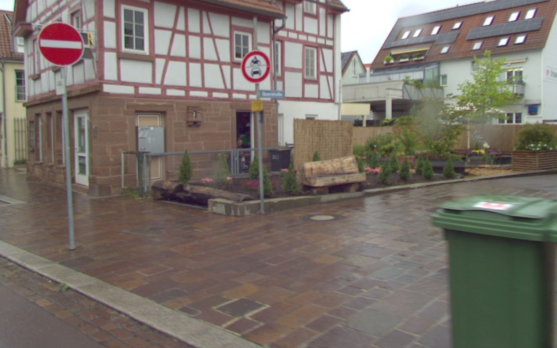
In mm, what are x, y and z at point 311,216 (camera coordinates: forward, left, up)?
(9425, -652, -840)

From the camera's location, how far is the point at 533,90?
3849 cm

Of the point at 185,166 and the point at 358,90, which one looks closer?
the point at 185,166

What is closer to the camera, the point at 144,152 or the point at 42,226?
the point at 144,152

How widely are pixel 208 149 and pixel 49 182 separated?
19.5 feet

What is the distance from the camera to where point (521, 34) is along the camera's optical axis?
39.6m

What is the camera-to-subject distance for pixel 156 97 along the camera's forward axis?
12.8m

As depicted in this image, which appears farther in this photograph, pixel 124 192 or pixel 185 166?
pixel 185 166

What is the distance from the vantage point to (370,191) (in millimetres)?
10676

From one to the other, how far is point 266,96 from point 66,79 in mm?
6435

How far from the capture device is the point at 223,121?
14.5 m

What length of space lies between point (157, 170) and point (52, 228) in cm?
554

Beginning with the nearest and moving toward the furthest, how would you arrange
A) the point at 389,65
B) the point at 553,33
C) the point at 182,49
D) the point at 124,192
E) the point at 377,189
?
1. the point at 377,189
2. the point at 124,192
3. the point at 182,49
4. the point at 553,33
5. the point at 389,65

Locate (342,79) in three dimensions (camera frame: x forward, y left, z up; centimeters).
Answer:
(2060, -285, 415)

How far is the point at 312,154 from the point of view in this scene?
15.4 m

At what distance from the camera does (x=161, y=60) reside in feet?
42.1

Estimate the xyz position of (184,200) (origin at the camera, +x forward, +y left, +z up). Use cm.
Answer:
(1008, 208, -56)

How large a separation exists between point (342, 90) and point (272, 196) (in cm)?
1298

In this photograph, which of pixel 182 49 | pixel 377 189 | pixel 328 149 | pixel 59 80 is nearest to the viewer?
pixel 377 189

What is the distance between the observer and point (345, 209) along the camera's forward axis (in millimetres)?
9996

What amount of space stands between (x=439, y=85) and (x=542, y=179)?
31.5 m

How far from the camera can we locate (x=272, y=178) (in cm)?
1316

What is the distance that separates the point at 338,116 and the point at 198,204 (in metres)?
8.29
